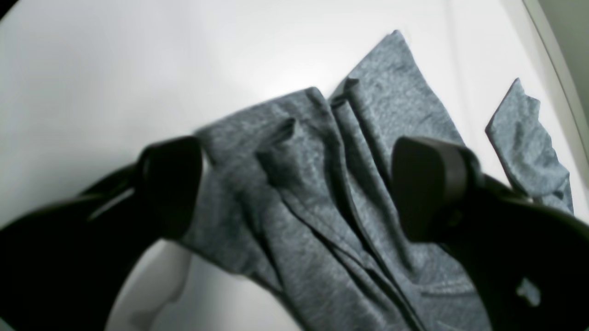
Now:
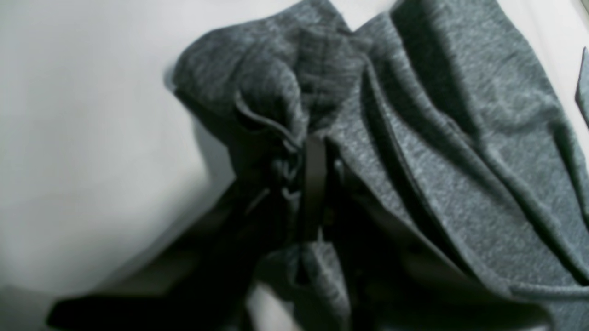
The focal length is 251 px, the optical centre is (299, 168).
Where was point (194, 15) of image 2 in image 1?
[176, 91]
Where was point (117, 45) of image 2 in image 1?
[113, 119]
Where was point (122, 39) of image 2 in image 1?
[117, 113]
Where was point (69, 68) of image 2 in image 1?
[74, 140]
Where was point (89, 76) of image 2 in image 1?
[92, 145]
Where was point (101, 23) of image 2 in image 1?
[99, 101]
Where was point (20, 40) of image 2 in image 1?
[32, 117]
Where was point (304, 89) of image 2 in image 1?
[260, 157]
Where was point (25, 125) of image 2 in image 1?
[41, 187]
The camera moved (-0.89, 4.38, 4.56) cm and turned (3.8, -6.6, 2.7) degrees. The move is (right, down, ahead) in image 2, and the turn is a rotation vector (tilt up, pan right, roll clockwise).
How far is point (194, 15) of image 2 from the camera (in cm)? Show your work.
In image 1: (176, 91)
Lens distortion: small
With the camera's turn undone = (176, 91) rotated by (-3.8, 6.6, -2.7) degrees = (209, 117)
Shift in y = 117 - 15 = 102 px
Pixels from centre = 117 - 168 = -51 px
Depth = (focal length · move down - pixels from centre · move ahead) / shift = (251 · 4.38 - (-51) · 4.56) / 102 = (1099.38 - (-232.56)) / 102 = 1331.94 / 102 = 13.1 cm
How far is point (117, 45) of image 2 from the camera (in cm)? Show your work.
In image 1: (113, 119)
Lens distortion: small
With the camera's turn undone = (113, 119) rotated by (-3.8, 6.6, -2.7) degrees = (154, 146)
Shift in y = 146 - 45 = 101 px
Pixels from centre = 146 - 168 = -22 px
Depth = (focal length · move down - pixels from centre · move ahead) / shift = (251 · 4.38 - (-22) · 4.56) / 101 = (1099.38 - (-100.32)) / 101 = 1199.7 / 101 = 11.9 cm
